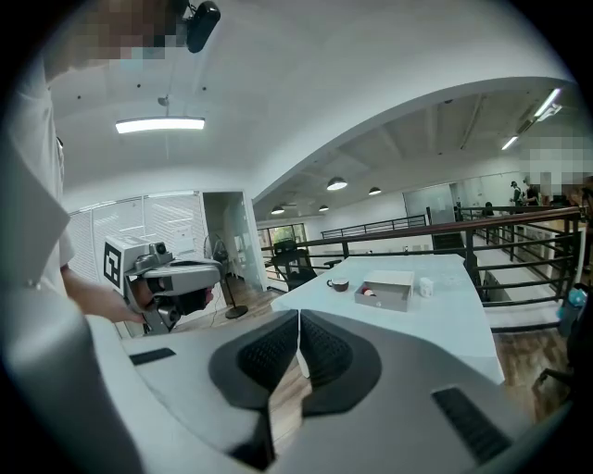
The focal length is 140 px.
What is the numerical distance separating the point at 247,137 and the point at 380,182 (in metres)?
5.898

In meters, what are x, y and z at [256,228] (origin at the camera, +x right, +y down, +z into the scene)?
(-0.961, -0.233, 3.124)

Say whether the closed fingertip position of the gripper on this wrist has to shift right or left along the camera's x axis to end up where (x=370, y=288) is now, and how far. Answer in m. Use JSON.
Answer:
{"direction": "right", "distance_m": 0.397}

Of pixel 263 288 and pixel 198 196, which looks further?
pixel 263 288

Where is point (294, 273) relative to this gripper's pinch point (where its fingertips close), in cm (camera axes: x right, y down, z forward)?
(-4.4, 39.1, 162.4)

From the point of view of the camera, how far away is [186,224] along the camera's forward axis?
2210 millimetres

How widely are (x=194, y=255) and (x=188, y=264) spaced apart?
2.712m

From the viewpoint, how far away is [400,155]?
4535mm

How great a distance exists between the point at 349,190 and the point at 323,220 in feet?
7.415

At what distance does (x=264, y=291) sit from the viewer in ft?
10.108

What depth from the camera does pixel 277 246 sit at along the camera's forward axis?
1.884 metres

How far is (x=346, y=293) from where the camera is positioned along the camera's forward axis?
0.741m

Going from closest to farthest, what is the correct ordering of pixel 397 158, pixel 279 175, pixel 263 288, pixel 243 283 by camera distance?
pixel 279 175 → pixel 263 288 → pixel 243 283 → pixel 397 158

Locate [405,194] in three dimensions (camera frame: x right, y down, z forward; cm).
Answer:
(519.9, -211.7, 568.0)

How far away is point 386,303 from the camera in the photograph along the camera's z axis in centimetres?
50.5

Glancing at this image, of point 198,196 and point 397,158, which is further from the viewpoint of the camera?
point 397,158

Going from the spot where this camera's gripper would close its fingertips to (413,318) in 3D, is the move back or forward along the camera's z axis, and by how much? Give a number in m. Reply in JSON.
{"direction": "forward", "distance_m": 0.288}

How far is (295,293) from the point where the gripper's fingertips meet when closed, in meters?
0.835

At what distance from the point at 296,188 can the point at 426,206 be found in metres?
6.204

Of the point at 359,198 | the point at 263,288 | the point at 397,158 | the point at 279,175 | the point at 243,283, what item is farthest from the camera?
the point at 359,198

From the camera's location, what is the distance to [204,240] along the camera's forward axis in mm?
2399

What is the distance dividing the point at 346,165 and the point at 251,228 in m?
4.479

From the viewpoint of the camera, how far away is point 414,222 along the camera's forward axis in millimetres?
5445

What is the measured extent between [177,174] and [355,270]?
11.003 ft

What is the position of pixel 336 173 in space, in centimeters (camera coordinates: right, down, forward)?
(166.9, -281.0, 563.7)

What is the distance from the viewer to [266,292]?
3033 mm

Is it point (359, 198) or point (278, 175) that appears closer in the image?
point (278, 175)
